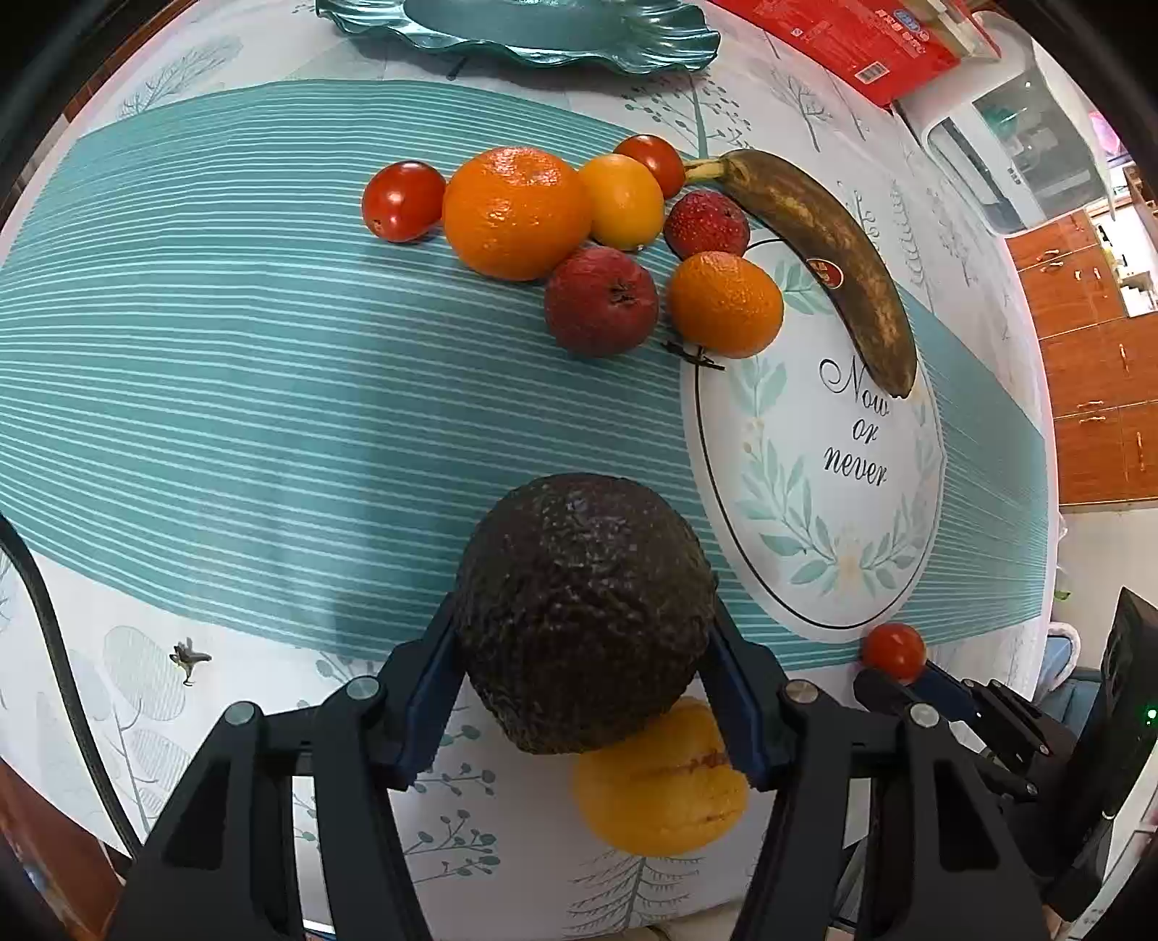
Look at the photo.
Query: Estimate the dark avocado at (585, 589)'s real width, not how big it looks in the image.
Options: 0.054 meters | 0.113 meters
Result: 0.054 meters
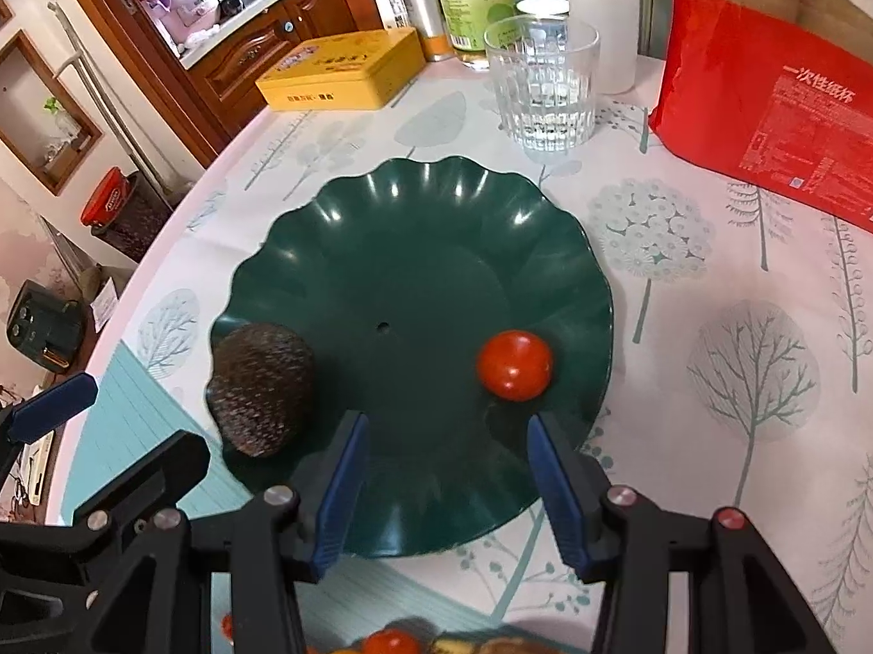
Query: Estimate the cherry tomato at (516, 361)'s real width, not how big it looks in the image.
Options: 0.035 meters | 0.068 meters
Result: 0.035 meters
